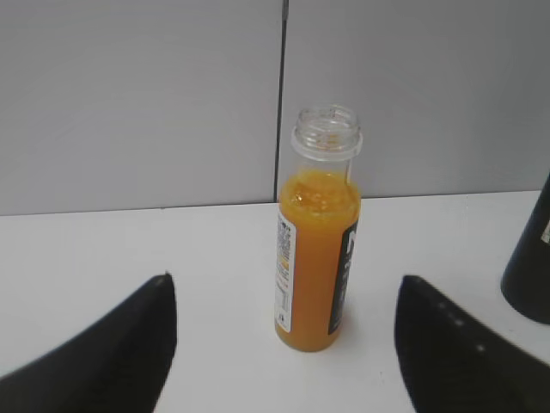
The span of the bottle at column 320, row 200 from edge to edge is 4.8 cm.
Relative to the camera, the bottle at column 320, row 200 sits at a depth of 24.6 cm.
